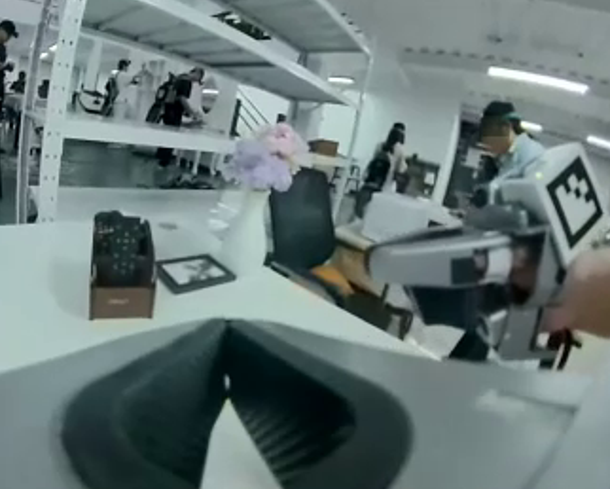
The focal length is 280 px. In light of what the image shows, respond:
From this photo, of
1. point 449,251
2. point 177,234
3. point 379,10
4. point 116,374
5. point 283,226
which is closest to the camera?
point 116,374

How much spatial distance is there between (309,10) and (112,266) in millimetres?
1666

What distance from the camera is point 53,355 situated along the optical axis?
11.10 inches

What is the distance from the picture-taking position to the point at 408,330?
5.350 feet

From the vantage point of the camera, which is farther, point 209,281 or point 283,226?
point 283,226

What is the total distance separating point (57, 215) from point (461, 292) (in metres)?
1.103

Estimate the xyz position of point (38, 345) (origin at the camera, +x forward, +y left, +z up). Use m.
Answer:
(0.278, 0.337, -0.161)

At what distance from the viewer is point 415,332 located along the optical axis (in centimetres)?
162.9

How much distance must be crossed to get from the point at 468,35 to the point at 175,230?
4.123 m

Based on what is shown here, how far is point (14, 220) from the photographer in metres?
1.184

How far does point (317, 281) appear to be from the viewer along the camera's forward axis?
101.9 cm

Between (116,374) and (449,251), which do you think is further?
(449,251)

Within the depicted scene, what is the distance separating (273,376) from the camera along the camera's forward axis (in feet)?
0.298

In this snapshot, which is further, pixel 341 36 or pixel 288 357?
pixel 341 36

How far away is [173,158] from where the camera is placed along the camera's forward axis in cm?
359.0

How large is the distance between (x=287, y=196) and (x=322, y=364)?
1.133 m

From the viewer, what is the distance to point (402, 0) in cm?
252.0

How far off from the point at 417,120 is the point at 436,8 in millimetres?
2473

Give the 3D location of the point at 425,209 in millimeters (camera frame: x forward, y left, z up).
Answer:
(1483, -614, 160)

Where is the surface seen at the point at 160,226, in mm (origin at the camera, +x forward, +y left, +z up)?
(756, 413, 41)

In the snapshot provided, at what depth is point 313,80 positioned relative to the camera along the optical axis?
4.513ft

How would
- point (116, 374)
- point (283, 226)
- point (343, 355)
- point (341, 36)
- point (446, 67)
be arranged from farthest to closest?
1. point (446, 67)
2. point (341, 36)
3. point (283, 226)
4. point (343, 355)
5. point (116, 374)

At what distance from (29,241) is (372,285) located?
1.417m
